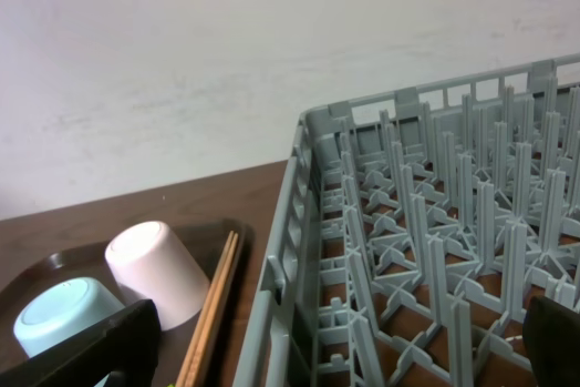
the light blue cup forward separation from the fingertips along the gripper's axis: 12.8 centimeters.
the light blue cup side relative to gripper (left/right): Left.
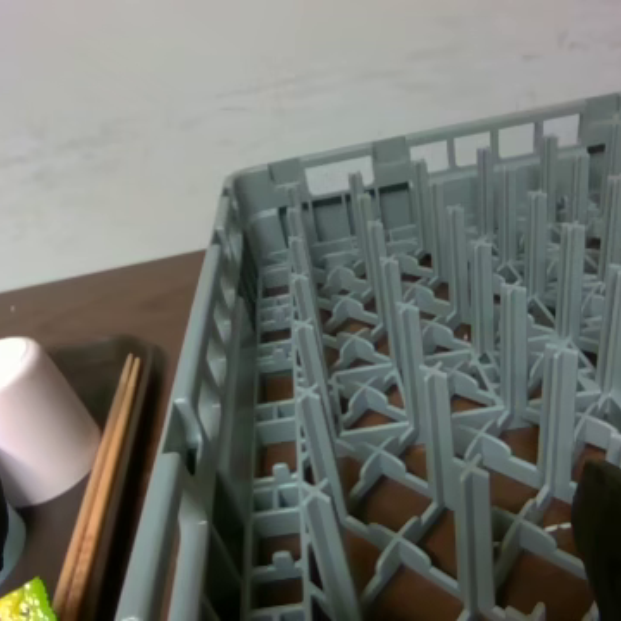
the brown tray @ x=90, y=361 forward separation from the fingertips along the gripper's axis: 32.3 centimeters.
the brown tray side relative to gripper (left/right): Left.
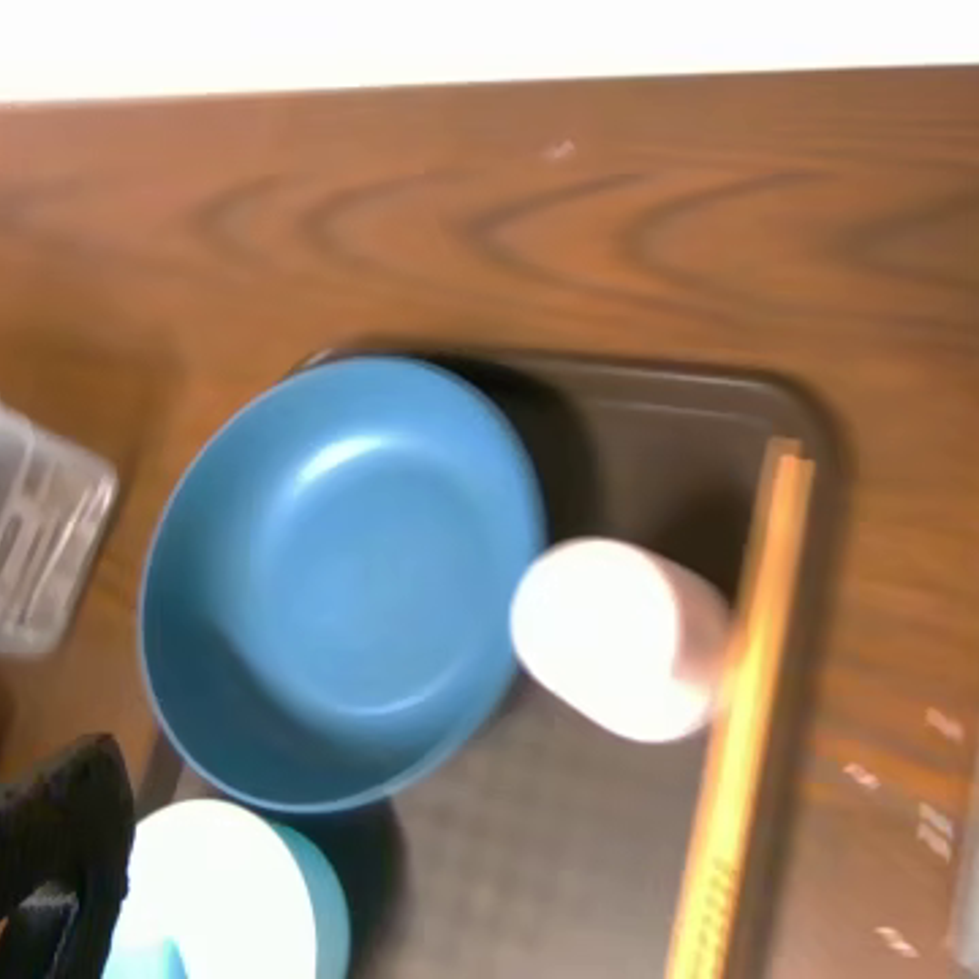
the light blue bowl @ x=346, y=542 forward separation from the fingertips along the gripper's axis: 31.8 centimeters.
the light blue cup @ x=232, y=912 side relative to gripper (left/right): Left.
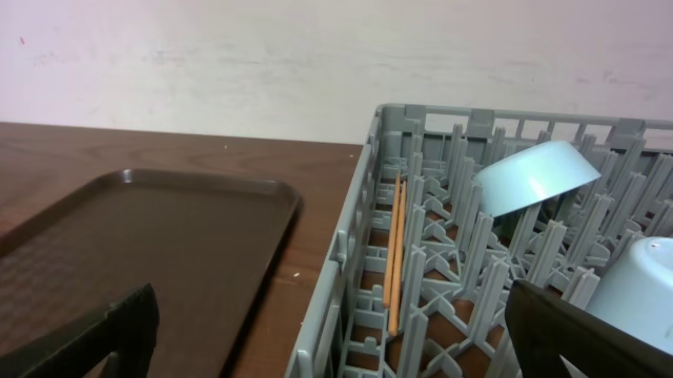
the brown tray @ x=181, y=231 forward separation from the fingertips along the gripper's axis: 26.6 centimeters.
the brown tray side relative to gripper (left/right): Left.
